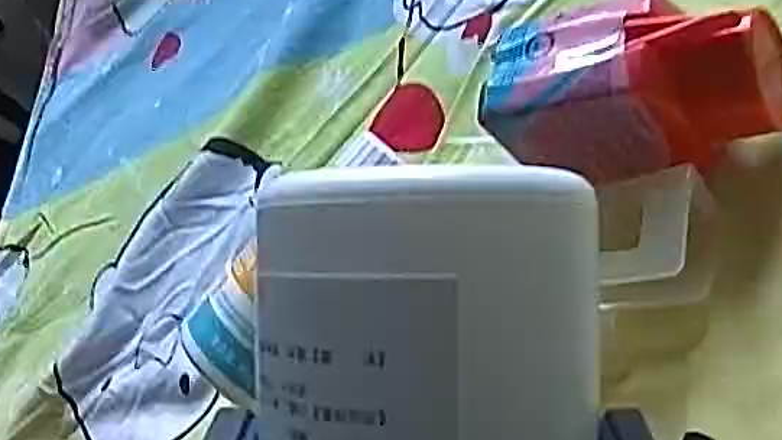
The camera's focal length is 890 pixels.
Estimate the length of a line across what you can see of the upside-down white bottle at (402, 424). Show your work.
Physical span ≈ 4.1 cm
Edges: (257, 427), (598, 420)
Span in pixels = √((598 − 257)² + (427 − 420)²) = 341 px
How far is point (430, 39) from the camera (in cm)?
36.5
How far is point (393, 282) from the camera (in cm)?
9.7
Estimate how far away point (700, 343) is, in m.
0.226
